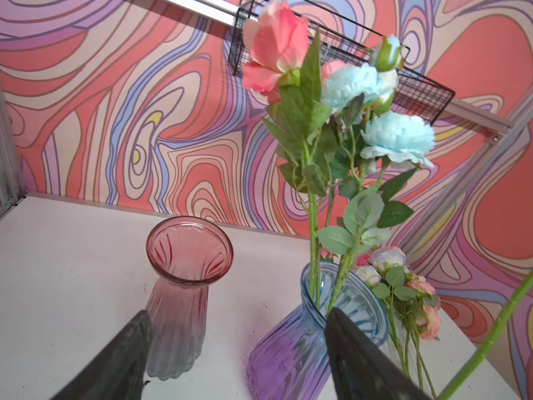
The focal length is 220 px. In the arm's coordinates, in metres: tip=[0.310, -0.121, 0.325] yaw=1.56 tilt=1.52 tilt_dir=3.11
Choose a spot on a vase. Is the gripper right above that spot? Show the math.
Vase: pixel (288, 365)
Going straight down, the gripper lands: below the picture
Gap right in the picture ≈ 0.136 m
Gap up in the picture ≈ 0.091 m
Picture right, in the arm's axes = (cos(yaw), sin(yaw)) = (cos(1.56), sin(1.56)) = (0.011, 1.000)
Picture up, in the arm's axes = (-sin(yaw), cos(yaw)) = (-1.000, 0.011)
Move = gap right * picture right + gap up * picture up = 0.136 * (0.011, 1.000) + 0.091 * (-1.000, 0.011) = (-0.090, 0.137) m
New position = tip + move = (0.310, -0.121) + (-0.090, 0.137) = (0.220, 0.016) m
Distance to move = sqrt((-0.090)^2 + 0.137^2) = 0.164 m
Lined up (within 0.02 m)? 0.164 >= 0.02, so no
